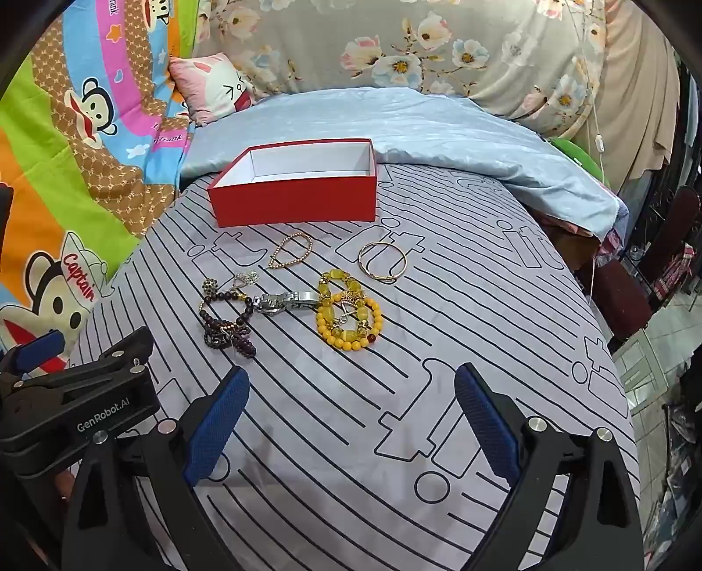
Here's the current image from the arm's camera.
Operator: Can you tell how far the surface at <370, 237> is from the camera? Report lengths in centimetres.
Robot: 32.6 centimetres
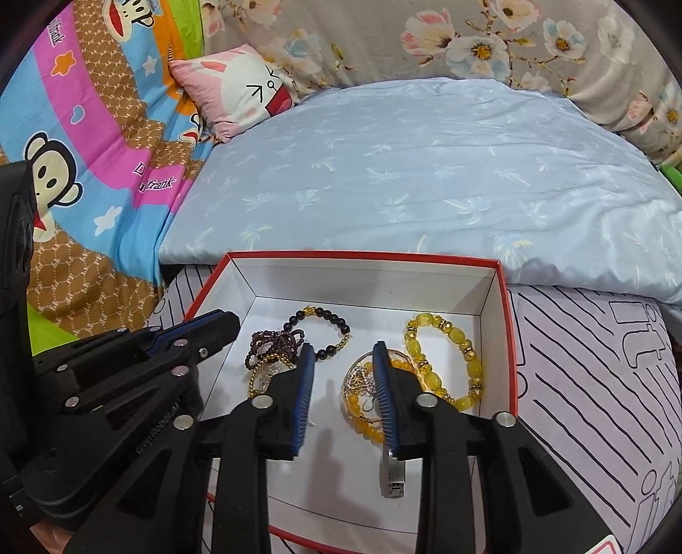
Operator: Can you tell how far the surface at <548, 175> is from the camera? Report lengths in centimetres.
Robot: 26.1 centimetres
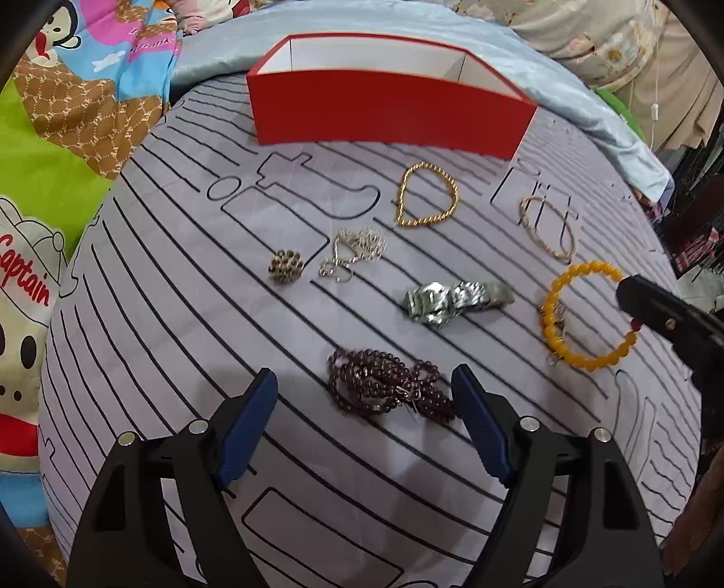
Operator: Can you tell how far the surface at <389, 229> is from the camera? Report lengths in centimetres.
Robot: 16.3 centimetres
